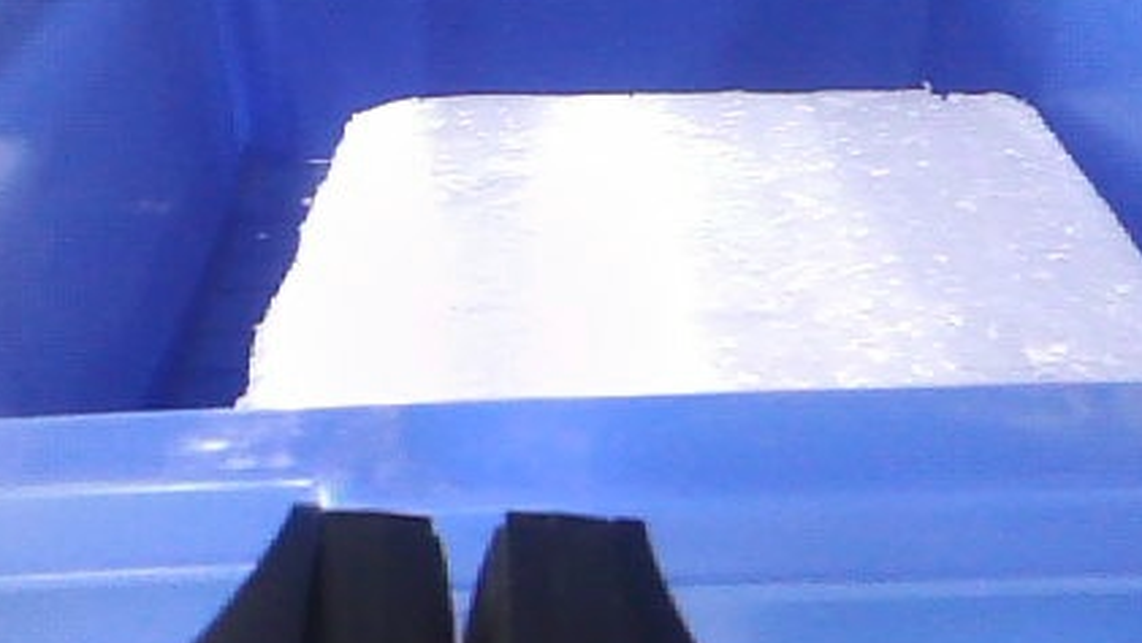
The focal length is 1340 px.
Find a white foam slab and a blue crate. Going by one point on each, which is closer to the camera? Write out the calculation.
White foam slab: pixel (728, 240), depth ≈ 38.9 cm
Blue crate: pixel (405, 457), depth ≈ 15.4 cm
Compare the depths: 15.4 < 38.9
Closer to the camera: blue crate
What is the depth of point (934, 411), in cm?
15.8
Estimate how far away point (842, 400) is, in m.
0.16
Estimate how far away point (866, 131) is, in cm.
45.4
